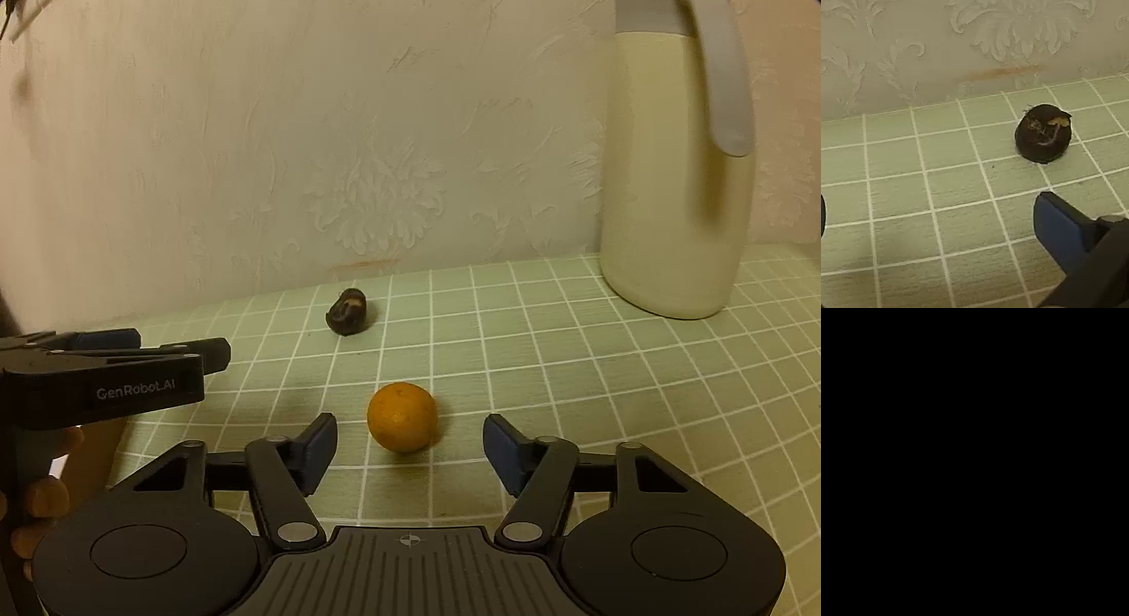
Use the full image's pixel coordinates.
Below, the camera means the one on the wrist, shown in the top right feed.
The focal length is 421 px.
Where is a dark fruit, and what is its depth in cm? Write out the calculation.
Position in the image: (1044, 136)
Edge pixels: (1030, 161), (1057, 106)
Span in pixels = sqrt((1057 - 1030)^2 + (161 - 106)^2) = 61 px
Physical span ≈ 4.0 cm
Distance from the camera = focal length * physical span / span in pixels = 421 * 4.0 / 61 = 27.6 cm
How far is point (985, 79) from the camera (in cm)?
36.1
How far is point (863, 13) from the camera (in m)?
0.311
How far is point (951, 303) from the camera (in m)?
0.194
